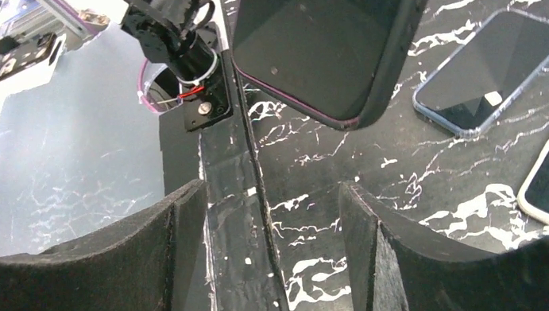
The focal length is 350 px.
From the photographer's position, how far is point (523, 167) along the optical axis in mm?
284

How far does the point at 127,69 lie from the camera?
1.942ft

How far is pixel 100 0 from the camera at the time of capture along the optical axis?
68.9 centimetres

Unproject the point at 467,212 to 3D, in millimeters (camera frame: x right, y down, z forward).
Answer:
(165, 49, 286)

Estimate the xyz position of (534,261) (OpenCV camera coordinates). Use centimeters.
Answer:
(2.9, 1.2, 3.7)

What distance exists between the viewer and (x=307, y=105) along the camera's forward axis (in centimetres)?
12.4

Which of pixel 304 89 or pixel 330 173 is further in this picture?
pixel 330 173

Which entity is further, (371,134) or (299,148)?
(299,148)

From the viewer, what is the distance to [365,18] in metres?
0.103

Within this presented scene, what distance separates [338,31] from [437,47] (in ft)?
1.034

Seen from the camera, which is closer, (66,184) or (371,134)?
(371,134)

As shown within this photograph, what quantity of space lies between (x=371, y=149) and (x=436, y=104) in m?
0.077

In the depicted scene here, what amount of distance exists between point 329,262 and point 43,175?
478 mm

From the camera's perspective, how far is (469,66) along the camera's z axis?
334mm

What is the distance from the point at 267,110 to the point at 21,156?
18.09 inches

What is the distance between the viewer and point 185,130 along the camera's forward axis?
0.467m

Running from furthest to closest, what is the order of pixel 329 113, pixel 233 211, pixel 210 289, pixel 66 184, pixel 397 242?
pixel 66 184
pixel 233 211
pixel 210 289
pixel 329 113
pixel 397 242

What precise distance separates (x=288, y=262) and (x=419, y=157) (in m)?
0.160

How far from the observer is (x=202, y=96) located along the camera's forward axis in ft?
1.568

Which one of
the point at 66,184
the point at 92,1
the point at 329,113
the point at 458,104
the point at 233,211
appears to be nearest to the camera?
the point at 329,113

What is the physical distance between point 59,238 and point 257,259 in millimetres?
297

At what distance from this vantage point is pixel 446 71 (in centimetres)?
34.2

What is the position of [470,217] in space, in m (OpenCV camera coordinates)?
(0.166, 0.052, 0.283)
